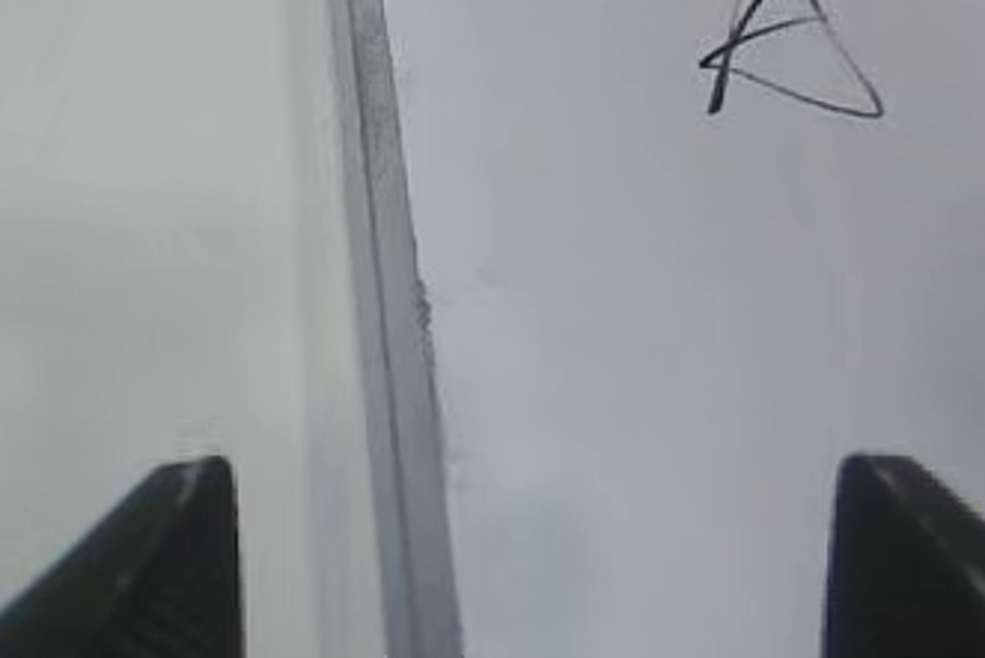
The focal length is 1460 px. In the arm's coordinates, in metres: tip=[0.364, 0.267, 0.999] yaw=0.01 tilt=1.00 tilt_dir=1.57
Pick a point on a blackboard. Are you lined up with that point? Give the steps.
Blackboard: at (373, 108)
Where the gripper would land if lowered straight down: below the picture
Error right in the picture ≈ -0.032 m
Error up in the picture ≈ 0.186 m
Picture right, in the arm's axes = (cos(yaw), sin(yaw)) = (cos(0.01), sin(0.01)) = (1.000, 0.010)
Picture up, in the arm's axes = (-sin(yaw), cos(yaw)) = (-0.010, 1.000)
Move = error right × picture right + error up × picture up = -0.032 × (1.000, 0.010) + 0.186 × (-0.010, 1.000) = (-0.034, 0.186) m
New position = tip + move = (0.364, 0.267) + (-0.034, 0.186) = (0.330, 0.453) m
Length of the move = √((-0.034)² + 0.186²) = 0.189 m
Lined up (within 0.02 m)? 0.189 ≥ 0.02, so no
